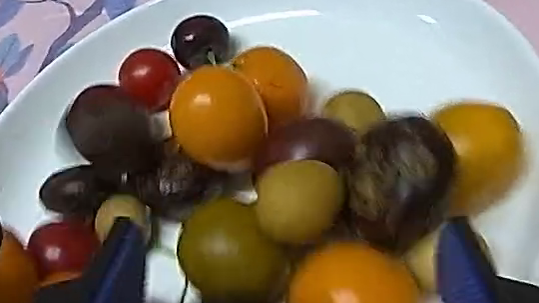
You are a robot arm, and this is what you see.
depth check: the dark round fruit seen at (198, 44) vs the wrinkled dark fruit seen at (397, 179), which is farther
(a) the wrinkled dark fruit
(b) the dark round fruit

(b)

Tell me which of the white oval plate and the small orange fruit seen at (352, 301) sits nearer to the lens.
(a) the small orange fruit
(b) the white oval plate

(a)

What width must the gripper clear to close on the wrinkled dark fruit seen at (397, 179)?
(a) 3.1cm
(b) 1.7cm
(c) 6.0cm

(a)

